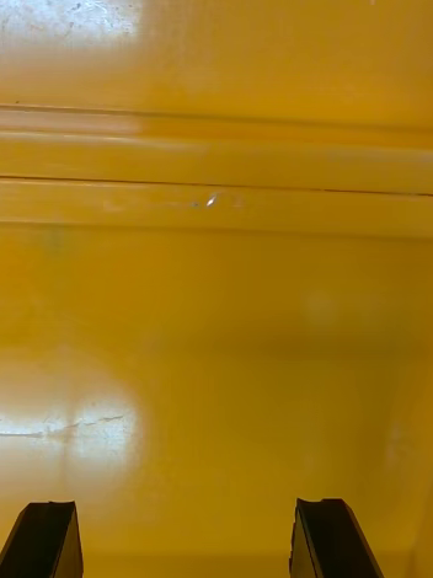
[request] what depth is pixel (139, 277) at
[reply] 23.8 cm
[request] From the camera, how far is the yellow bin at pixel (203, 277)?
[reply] 24.1 cm
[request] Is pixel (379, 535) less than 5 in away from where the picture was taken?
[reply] no
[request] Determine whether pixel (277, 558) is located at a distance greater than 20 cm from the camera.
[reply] yes
